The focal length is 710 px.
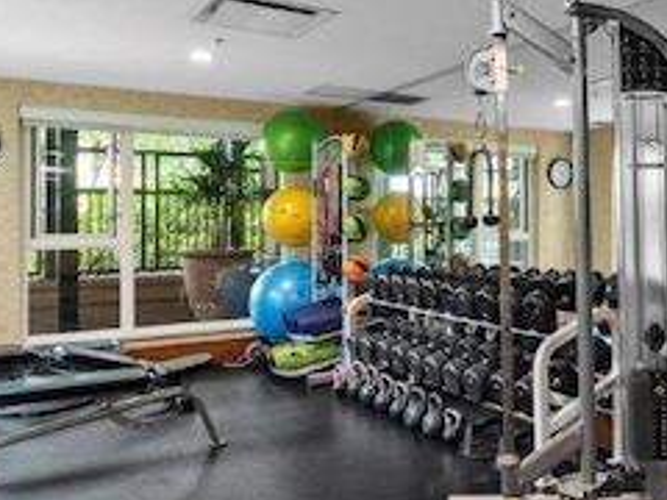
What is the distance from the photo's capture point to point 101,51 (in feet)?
18.2

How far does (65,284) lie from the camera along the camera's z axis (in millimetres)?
7246

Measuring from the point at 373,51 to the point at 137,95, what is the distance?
280 cm

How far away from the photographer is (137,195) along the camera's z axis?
734cm

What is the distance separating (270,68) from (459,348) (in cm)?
280

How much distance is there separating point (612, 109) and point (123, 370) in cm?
353

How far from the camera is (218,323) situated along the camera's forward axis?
7.39 m

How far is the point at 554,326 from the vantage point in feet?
12.2

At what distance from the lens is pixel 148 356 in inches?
278

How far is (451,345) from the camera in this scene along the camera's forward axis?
4476 millimetres

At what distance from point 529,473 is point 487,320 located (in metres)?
1.29

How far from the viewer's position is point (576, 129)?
281cm

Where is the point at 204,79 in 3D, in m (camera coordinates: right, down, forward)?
(-0.98, -1.47, 6.42)

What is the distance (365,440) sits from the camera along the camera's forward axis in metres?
4.47

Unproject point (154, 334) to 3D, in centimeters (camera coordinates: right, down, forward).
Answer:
(-148, 75, 720)

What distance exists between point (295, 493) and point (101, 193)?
433cm

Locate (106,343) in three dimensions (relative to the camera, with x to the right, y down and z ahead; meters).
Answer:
(-1.79, 0.77, 6.91)

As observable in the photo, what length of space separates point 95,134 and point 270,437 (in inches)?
146
